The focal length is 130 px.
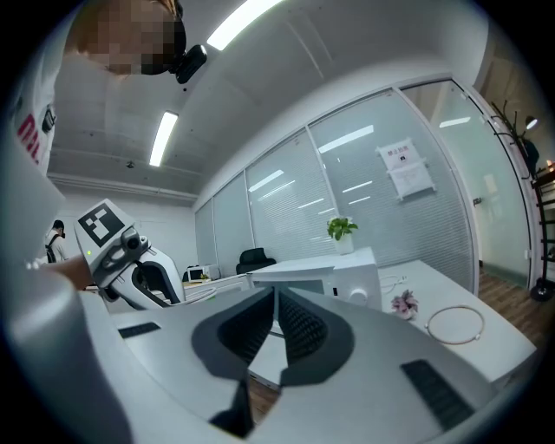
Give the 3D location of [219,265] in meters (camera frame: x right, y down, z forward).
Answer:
(-1.096, 0.773, 2.203)

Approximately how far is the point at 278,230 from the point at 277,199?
356mm

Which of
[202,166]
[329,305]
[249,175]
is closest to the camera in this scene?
[329,305]

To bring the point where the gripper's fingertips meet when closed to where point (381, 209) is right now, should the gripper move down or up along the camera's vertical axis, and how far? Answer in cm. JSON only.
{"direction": "up", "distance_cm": 16.6}

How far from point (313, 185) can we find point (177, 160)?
3429 millimetres

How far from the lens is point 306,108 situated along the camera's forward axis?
1312 mm

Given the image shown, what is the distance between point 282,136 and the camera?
150.7 cm

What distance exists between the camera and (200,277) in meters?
1.814

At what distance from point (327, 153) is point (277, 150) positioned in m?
0.673

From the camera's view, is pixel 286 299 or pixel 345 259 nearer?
pixel 286 299

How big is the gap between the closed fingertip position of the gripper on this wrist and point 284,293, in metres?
0.015

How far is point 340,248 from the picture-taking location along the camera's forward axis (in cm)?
43.3

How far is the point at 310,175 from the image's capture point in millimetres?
1267

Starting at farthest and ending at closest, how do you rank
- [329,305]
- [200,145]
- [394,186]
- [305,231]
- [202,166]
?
[202,166]
[200,145]
[305,231]
[394,186]
[329,305]

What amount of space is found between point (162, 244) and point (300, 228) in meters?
3.151

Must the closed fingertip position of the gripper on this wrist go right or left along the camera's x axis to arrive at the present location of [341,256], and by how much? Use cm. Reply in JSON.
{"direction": "right", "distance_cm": 21.9}

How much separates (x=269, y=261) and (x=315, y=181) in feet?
3.179

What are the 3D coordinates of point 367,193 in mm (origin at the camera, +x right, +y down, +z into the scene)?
(728, -248, 956)

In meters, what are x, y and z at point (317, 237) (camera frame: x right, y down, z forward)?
(0.356, 0.128, 1.193)

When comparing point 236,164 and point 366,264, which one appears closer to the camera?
point 366,264

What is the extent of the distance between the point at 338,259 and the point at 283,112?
2.058 metres

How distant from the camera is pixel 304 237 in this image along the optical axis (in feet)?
4.179

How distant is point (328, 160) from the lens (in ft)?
3.816

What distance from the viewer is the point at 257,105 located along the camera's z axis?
1.868m

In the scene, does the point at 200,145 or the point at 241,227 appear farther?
the point at 200,145

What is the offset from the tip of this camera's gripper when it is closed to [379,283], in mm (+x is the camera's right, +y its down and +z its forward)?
(209, 68, 108)

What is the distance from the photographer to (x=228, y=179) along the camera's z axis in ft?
6.989
